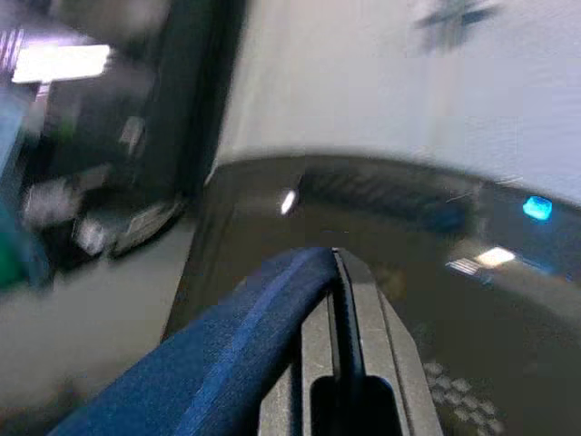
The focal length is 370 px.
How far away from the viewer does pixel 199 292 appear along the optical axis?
1.410 ft

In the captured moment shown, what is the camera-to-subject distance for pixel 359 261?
0.094 metres

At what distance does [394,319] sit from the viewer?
77 millimetres

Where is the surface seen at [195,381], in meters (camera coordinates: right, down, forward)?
(-0.016, 0.029, 0.063)

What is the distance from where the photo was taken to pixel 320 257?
93 mm

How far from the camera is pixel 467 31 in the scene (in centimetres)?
50.6

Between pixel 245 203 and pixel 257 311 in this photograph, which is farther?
pixel 245 203

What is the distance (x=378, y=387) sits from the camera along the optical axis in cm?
6.7

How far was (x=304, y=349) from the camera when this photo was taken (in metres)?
0.069

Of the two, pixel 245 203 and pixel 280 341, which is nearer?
pixel 280 341

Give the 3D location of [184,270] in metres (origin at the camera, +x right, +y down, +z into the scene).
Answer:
(-0.130, 0.069, 0.451)

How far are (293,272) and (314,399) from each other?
0.028 m

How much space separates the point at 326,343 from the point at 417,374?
0.69 inches

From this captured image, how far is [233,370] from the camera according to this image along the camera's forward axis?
63mm

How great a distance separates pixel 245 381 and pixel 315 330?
0.056 ft

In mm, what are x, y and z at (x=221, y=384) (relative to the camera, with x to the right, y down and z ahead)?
(-12, 29, 61)

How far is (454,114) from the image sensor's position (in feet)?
1.629

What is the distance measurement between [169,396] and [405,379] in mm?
41
